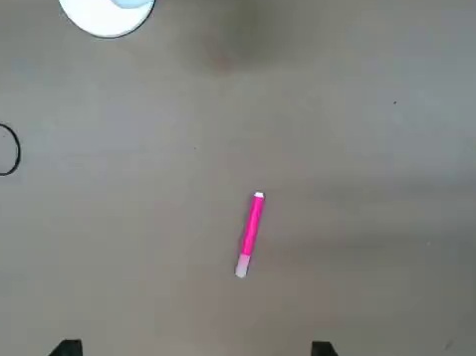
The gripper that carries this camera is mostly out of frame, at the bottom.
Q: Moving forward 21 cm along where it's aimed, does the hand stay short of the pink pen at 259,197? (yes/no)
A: yes
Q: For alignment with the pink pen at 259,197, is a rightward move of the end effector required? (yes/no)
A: yes
